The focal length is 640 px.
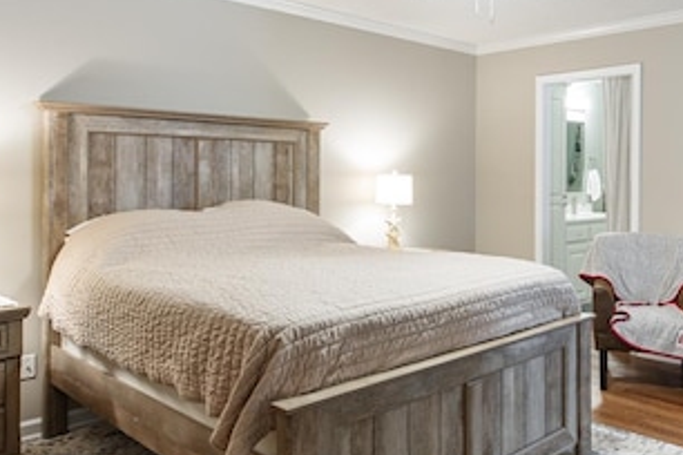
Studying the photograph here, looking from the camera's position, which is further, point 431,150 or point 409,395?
point 431,150

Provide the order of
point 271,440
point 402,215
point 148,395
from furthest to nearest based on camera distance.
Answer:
point 402,215
point 148,395
point 271,440

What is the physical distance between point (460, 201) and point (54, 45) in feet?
10.1

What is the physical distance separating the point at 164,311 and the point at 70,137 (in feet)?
4.73

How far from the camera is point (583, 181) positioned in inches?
222

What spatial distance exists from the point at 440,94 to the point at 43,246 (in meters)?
2.95

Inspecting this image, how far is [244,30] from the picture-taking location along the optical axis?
13.2 ft

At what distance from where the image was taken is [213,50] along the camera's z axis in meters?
3.91

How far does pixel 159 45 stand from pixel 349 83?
1298mm

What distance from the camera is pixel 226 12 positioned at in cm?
394

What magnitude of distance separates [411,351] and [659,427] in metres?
1.78

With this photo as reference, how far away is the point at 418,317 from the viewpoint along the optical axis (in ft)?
7.03

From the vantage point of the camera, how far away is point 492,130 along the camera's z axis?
17.0ft

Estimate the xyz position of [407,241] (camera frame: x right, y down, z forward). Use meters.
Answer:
(0.53, 0.10, 4.89)

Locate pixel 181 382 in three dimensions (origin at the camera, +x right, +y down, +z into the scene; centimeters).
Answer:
(-48, 48, 221)

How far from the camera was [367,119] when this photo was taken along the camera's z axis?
4600 millimetres

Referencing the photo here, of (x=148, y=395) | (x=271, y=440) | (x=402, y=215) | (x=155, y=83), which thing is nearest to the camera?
(x=271, y=440)

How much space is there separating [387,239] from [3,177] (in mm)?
2324

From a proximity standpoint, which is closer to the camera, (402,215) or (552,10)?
(552,10)

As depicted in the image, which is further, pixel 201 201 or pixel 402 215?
pixel 402 215

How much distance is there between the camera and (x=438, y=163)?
5.06 m

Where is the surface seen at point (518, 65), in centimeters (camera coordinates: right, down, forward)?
(145, -132, 493)

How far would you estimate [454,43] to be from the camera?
5053mm
